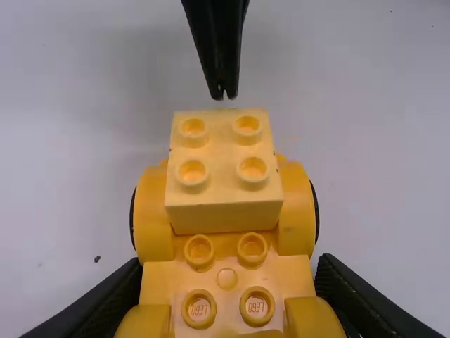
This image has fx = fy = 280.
Which side of the fingers is the yellow car located at (226, 263) on, and how far over, in cm? Just the number. Count right as positive.
=> -0.2
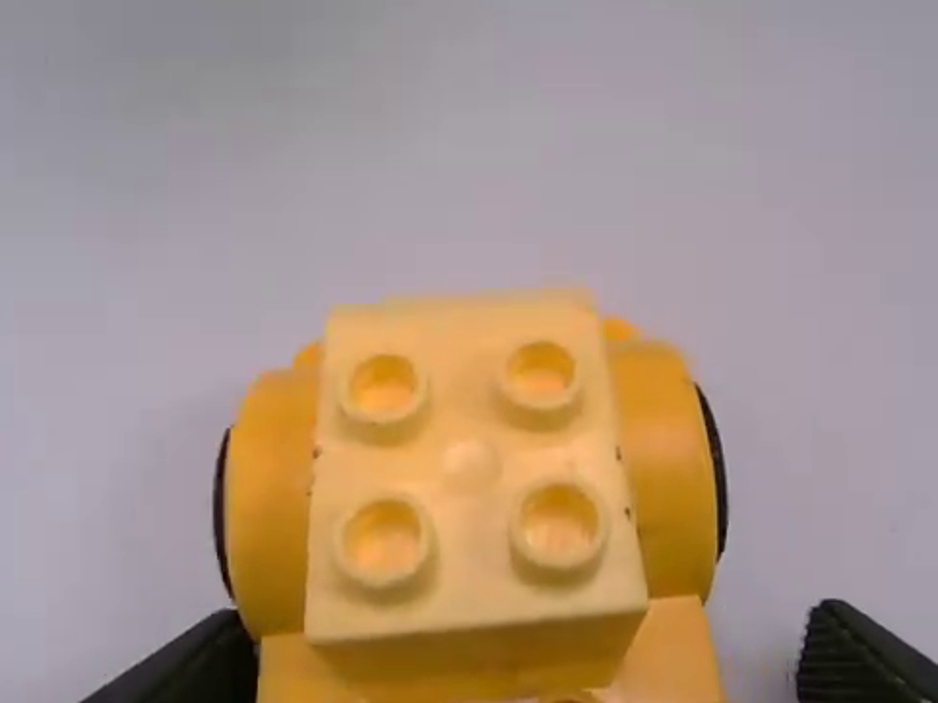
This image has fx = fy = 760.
Which side of the fingers is the pale yellow block located at (466, 463) on, and how far over, in cm? Just the number. Positive means right.
=> -0.6
